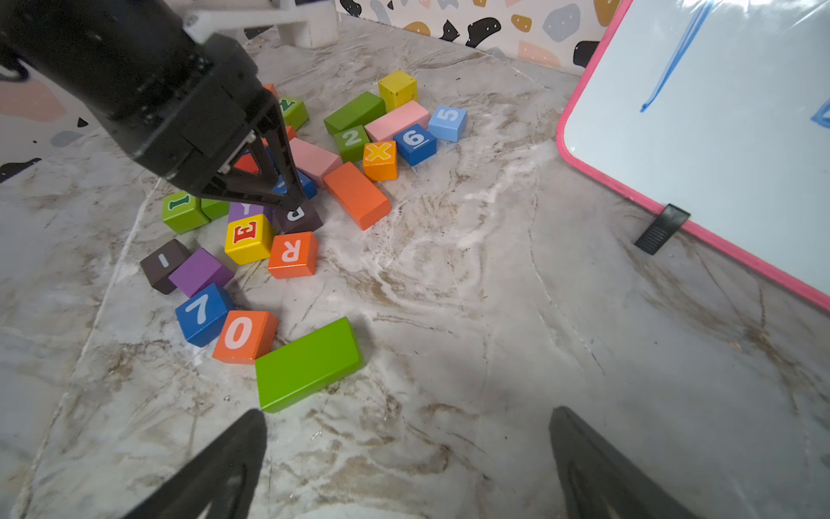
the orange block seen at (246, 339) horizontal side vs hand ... left
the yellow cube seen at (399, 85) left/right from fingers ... left by 0.013 meters
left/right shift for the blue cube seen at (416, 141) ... right by 0.004 meters
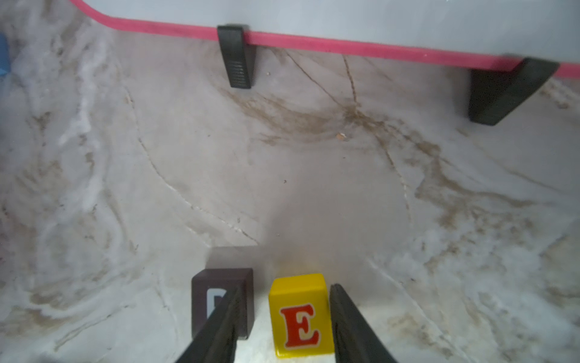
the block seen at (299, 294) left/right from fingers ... right by 0.006 meters
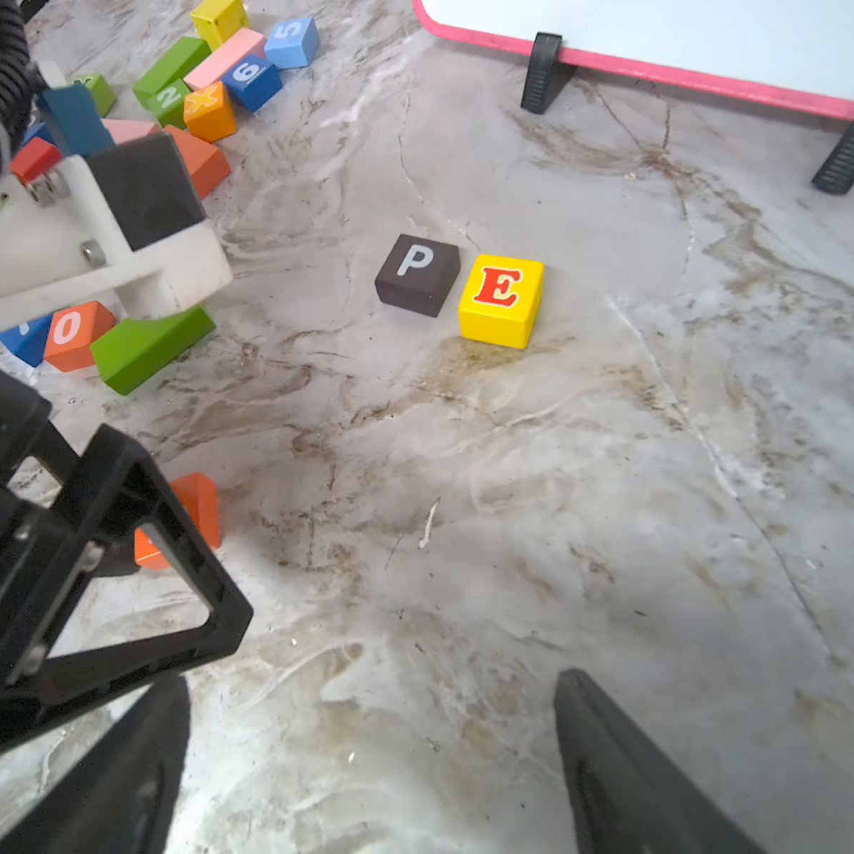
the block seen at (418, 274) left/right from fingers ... right by 0.018 meters
